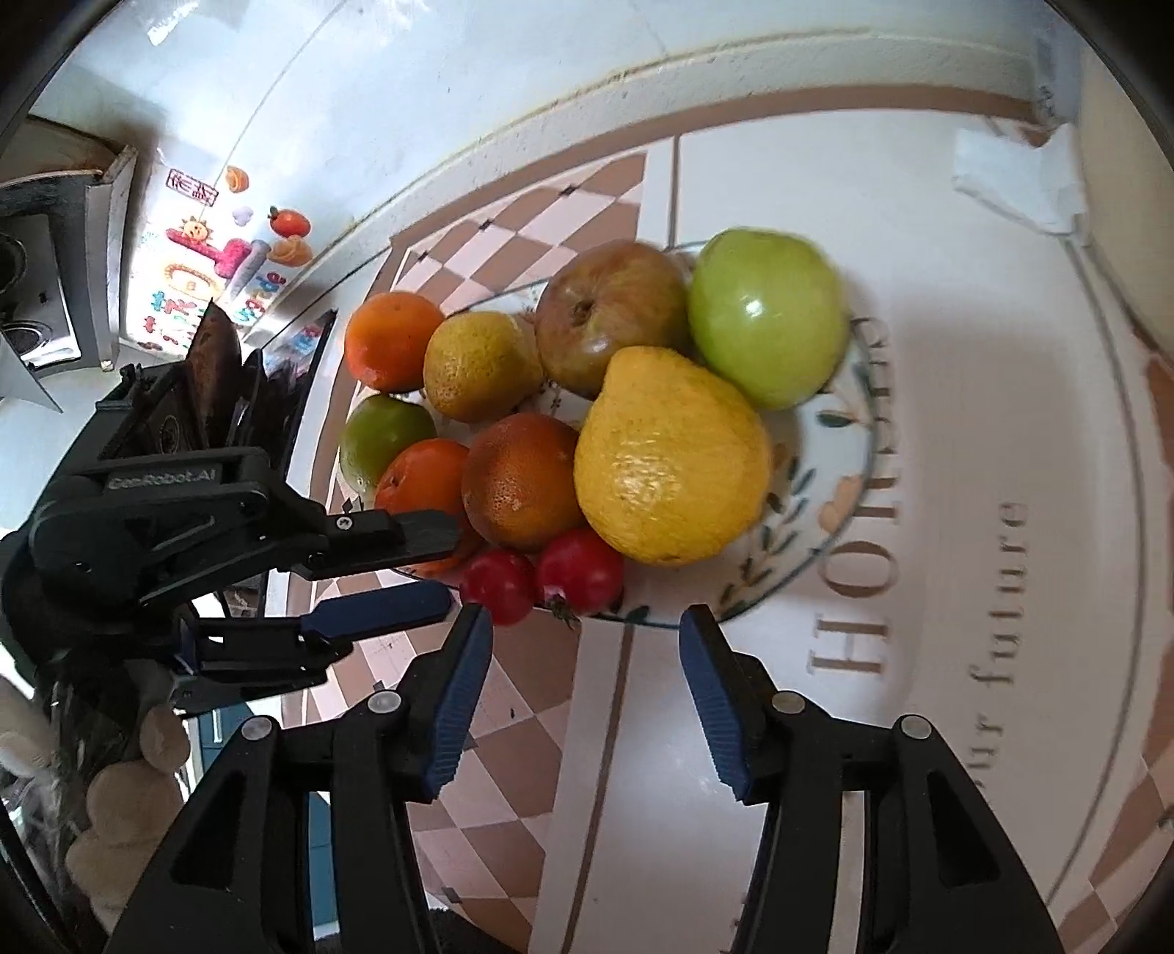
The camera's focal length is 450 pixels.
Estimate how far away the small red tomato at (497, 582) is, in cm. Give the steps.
Physical size ≈ 2.8 cm
Endpoints: (469, 563), (533, 606)
Apparent size = √((533 − 469)² + (606 − 563)²) = 77 px
Depth = focal length × physical size / apparent size = 450 × 2.8 / 77 = 16.4 cm
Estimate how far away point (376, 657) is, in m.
0.265
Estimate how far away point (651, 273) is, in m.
0.139
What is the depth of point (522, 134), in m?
0.276
